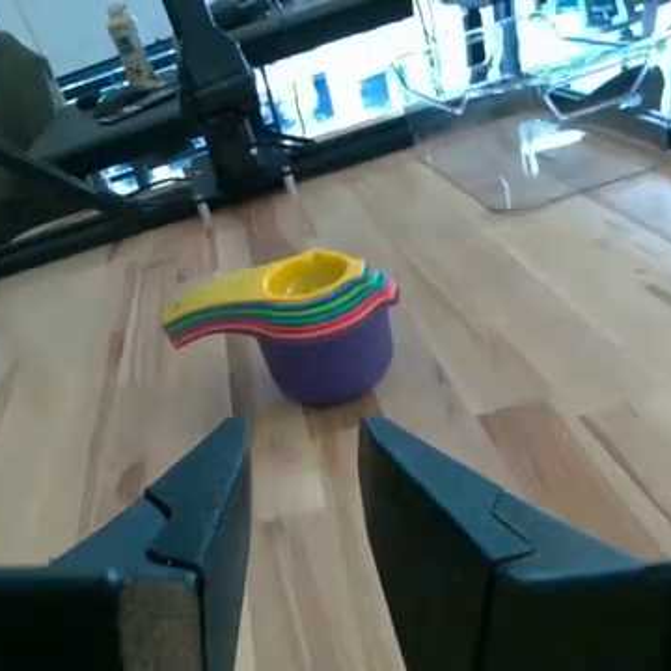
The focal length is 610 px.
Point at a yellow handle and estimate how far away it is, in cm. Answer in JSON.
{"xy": [293, 280], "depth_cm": 37.1}
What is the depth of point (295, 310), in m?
0.34
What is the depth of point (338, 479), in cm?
31.4
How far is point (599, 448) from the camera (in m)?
0.28
